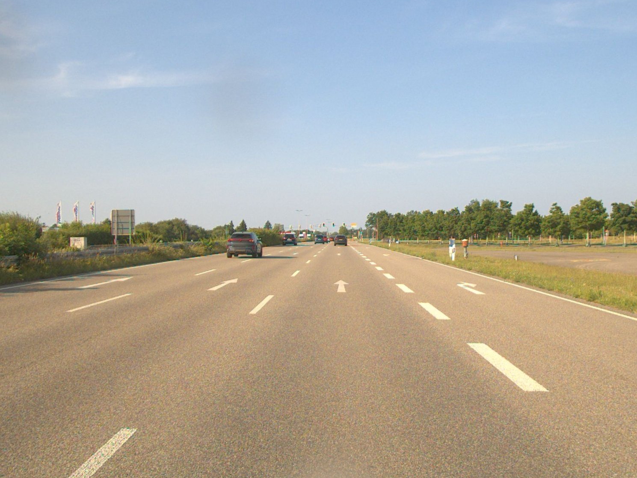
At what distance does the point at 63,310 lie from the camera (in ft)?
45.3

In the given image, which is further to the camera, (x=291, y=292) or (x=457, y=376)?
(x=291, y=292)

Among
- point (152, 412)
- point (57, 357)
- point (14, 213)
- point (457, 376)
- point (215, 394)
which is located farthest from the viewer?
point (14, 213)

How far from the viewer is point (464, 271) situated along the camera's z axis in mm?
28697

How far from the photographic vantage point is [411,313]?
1347 cm

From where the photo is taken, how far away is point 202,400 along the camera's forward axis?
6455mm

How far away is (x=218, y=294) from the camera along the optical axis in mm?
17412

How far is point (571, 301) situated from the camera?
52.2 feet

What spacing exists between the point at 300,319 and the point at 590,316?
5.62 metres

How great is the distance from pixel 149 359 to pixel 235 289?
1018 cm

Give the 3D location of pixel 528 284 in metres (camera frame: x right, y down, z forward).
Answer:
(6.70, 1.38, 21.76)

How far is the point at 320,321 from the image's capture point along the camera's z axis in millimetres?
12027

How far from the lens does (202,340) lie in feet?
33.0

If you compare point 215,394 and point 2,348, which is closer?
point 215,394

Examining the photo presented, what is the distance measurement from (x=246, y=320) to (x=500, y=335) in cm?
449

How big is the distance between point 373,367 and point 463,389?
150cm

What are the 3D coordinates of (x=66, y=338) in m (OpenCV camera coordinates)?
(-3.63, 1.36, 10.19)

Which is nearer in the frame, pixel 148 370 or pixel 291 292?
pixel 148 370

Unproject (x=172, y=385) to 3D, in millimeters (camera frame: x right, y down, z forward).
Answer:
(-1493, 1427, 7178)

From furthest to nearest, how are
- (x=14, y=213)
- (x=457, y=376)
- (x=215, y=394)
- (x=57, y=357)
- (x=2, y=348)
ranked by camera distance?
(x=14, y=213) → (x=2, y=348) → (x=57, y=357) → (x=457, y=376) → (x=215, y=394)

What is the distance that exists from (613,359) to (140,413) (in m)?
5.70

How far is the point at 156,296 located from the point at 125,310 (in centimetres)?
294

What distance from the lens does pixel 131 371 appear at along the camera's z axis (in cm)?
772
